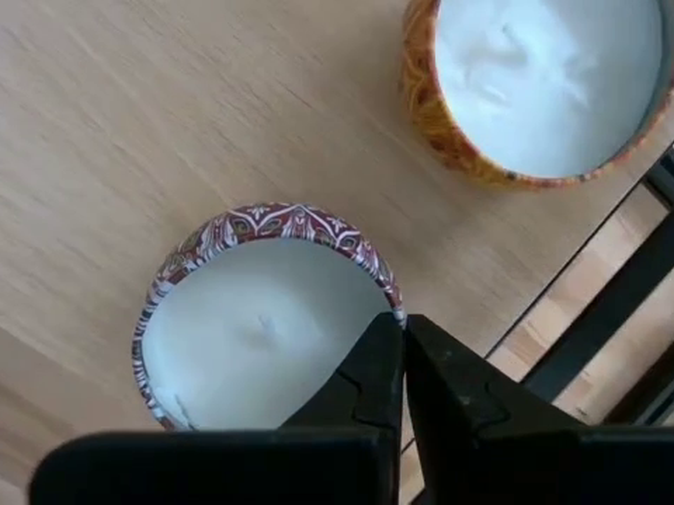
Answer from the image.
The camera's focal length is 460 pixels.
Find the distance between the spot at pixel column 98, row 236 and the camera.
127 millimeters

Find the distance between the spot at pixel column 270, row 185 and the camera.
127 millimeters

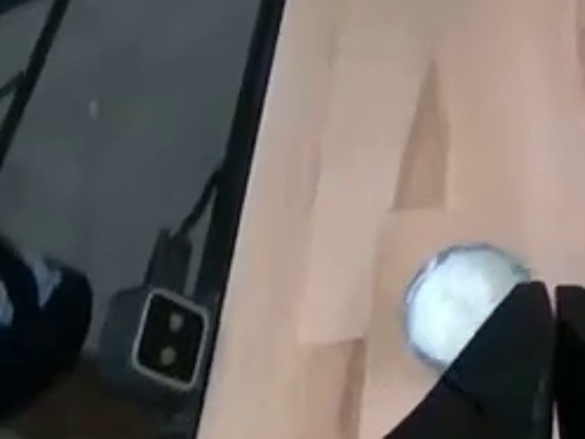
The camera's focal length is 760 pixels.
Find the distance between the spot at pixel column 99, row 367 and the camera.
404 millimeters

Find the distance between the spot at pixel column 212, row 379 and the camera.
434 millimeters

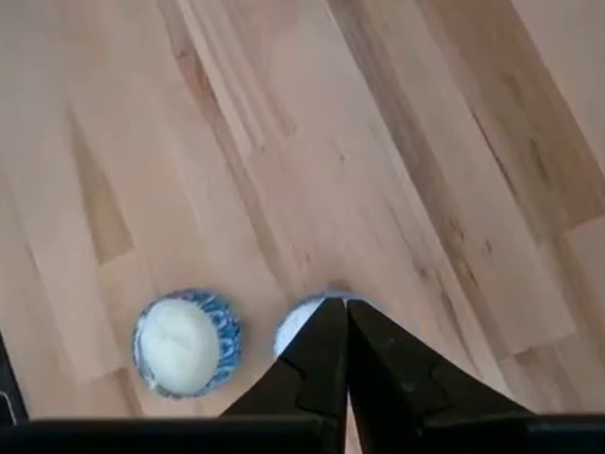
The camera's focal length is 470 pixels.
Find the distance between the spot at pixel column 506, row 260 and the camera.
246 millimeters

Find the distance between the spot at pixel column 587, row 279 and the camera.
235 millimeters

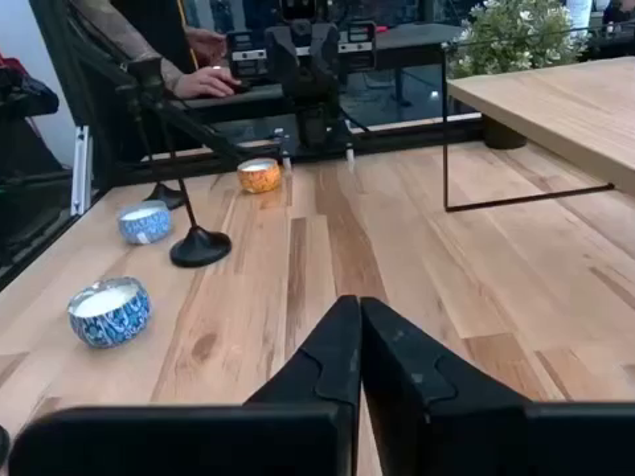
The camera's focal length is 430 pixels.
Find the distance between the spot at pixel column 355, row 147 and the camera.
740 millimeters

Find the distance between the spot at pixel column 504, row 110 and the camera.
316 millimeters

